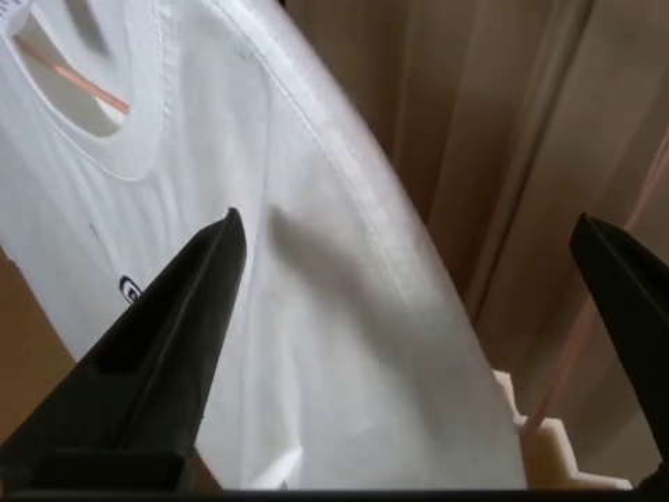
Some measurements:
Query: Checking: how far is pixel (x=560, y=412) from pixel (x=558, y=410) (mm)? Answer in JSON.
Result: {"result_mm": 9}
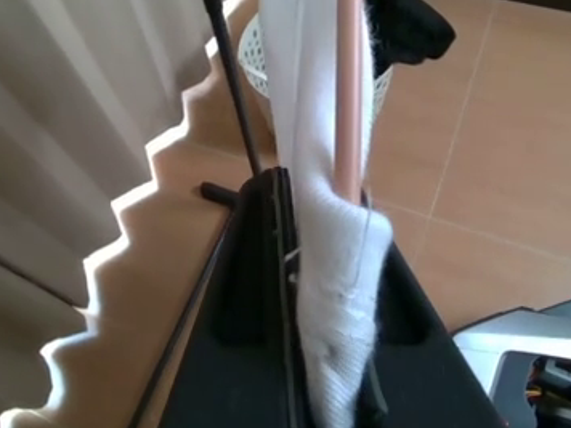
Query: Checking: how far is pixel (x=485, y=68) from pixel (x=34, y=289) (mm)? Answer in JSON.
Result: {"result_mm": 1389}
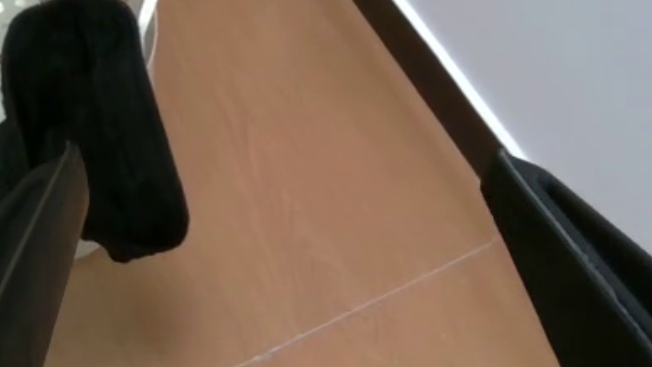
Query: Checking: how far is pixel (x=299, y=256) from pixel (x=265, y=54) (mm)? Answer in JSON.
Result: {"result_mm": 374}
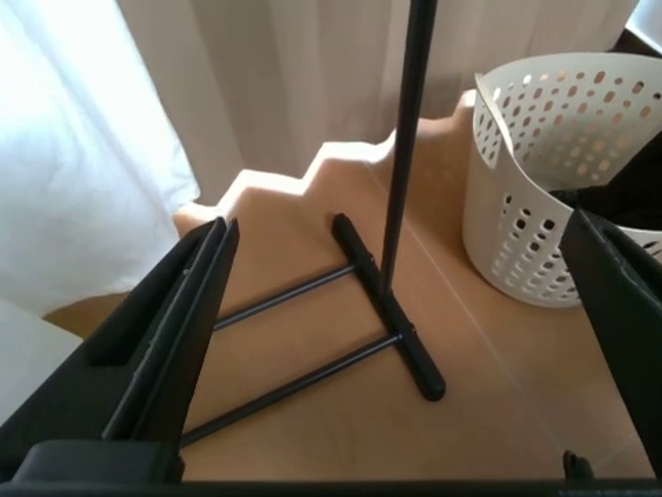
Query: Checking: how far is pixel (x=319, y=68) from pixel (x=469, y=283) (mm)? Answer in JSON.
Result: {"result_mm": 517}
